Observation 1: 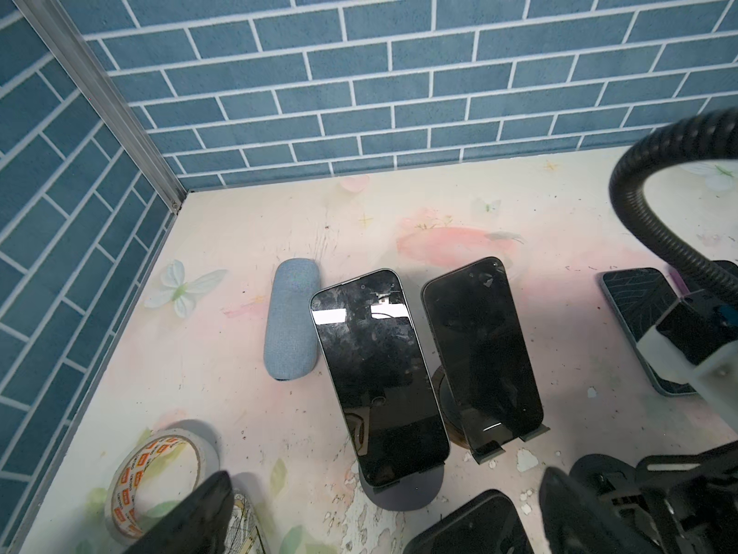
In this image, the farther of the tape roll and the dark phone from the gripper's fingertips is the tape roll.
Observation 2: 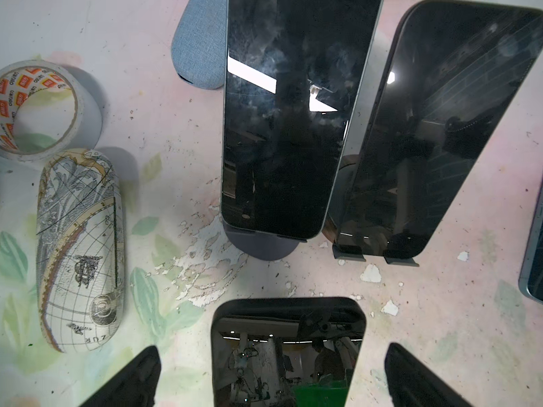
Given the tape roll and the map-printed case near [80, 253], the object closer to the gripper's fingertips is the map-printed case.
